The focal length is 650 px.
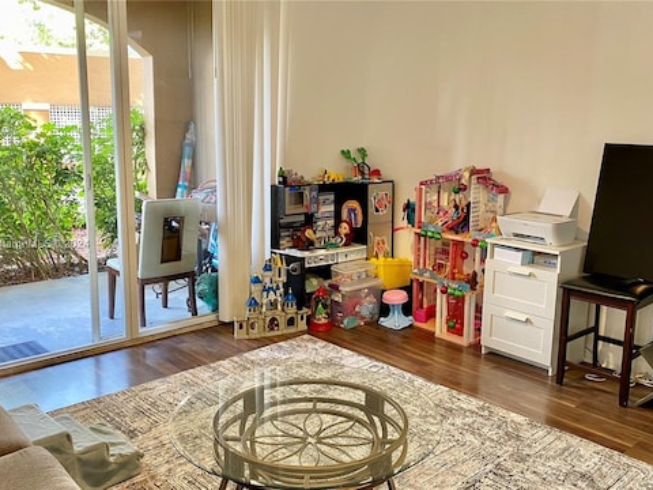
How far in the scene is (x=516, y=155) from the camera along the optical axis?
4175mm

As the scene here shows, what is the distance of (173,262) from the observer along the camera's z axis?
14.4 ft

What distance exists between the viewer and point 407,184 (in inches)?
193

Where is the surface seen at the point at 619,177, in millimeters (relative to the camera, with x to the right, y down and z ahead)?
(1613, -371, 3502)

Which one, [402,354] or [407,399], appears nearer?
[407,399]

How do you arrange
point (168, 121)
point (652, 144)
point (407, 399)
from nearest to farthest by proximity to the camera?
point (407, 399) → point (652, 144) → point (168, 121)

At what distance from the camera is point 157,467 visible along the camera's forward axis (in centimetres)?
271

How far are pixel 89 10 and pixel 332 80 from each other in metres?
1.81

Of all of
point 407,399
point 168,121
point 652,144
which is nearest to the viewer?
point 407,399

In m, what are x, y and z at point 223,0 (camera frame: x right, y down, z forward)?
(-0.66, -1.57, 4.19)

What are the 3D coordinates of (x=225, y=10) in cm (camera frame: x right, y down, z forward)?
(-65, -151, 420)

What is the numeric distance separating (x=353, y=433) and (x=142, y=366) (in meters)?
1.90

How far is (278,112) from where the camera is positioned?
15.3 ft

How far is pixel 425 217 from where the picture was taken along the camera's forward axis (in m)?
4.52

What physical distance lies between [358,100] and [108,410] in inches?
117

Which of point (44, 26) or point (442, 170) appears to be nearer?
point (44, 26)

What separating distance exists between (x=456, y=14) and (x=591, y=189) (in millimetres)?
1561

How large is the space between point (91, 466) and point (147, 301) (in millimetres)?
1893

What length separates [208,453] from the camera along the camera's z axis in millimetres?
2120

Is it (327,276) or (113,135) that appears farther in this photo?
(327,276)

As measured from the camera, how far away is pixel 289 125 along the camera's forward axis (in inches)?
185

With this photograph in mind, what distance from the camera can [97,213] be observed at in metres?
3.98

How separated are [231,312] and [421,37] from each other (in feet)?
7.84
